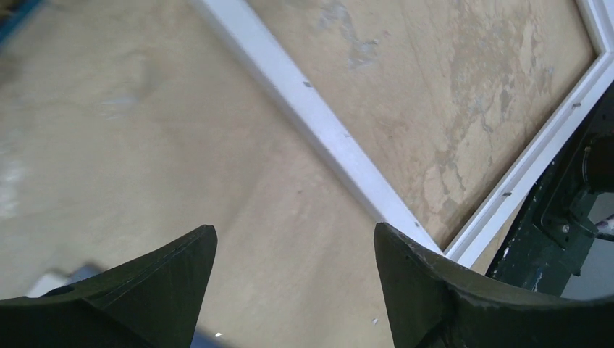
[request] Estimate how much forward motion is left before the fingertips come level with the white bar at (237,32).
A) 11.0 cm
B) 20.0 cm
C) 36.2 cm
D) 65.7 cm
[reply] A) 11.0 cm
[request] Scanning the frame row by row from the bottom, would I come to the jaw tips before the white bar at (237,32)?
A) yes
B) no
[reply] A) yes
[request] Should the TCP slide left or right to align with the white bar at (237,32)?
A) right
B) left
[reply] B) left
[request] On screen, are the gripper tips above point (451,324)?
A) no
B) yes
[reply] B) yes
